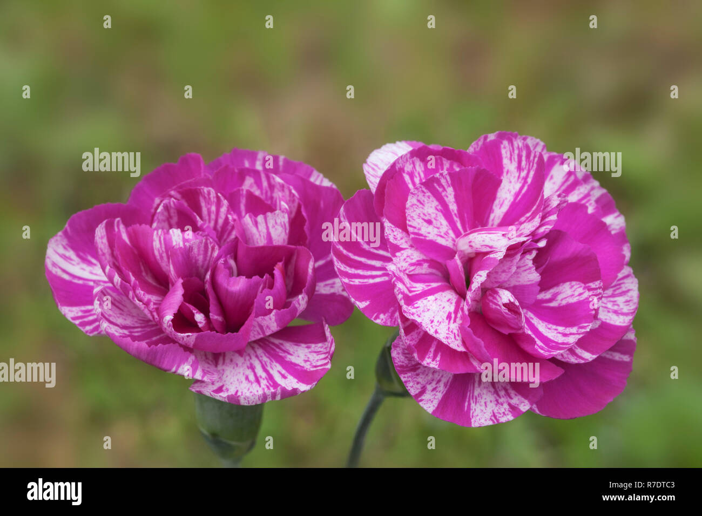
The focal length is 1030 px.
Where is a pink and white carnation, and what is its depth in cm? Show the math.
Location: (210, 273)
Endpoints: (48, 254), (346, 296)
Size in pixels = √((346 − 48)² + (296 − 254)²) = 301 px
True size ≈ 4.9 cm
Depth = focal length × true size / size in pixels = 1030 × 4.9 / 301 = 16.8 cm
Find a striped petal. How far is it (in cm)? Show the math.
Location: (461, 392)
Endpoints: (395, 369), (526, 410)
Size in pixels = √((526 − 395)² + (410 − 369)²) = 137 px
True size ≈ 2.2 cm
Depth = focal length × true size / size in pixels = 1030 × 2.2 / 137 = 16.5 cm
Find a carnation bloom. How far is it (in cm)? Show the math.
Location: (494, 277)
Endpoints: (370, 155), (612, 397)
Size in pixels = √((612 − 370)² + (397 − 155)²) = 342 px
True size ≈ 5.5 cm
Depth = focal length × true size / size in pixels = 1030 × 5.5 / 342 = 16.6 cm
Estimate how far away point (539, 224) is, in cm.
16.3
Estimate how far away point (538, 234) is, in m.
0.163
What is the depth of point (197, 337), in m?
0.159
